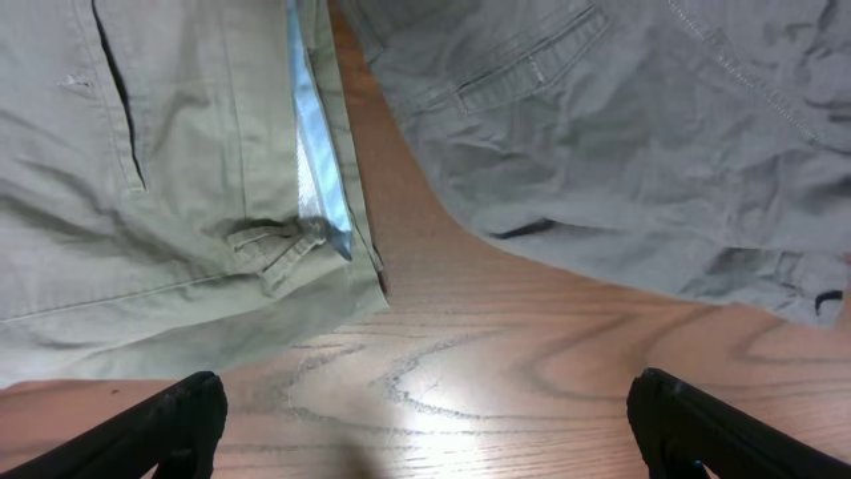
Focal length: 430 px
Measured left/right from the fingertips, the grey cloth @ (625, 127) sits 16 cm to the right.
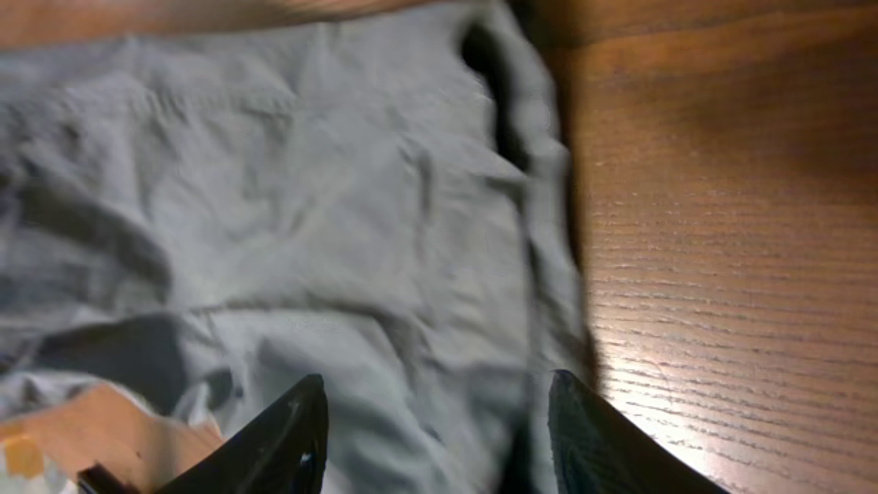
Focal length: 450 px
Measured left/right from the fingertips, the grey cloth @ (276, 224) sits 11 cm to the left.
